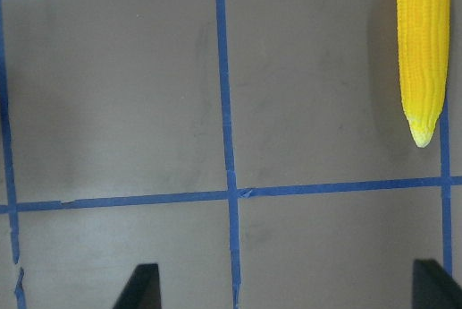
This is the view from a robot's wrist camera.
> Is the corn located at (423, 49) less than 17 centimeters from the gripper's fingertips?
No
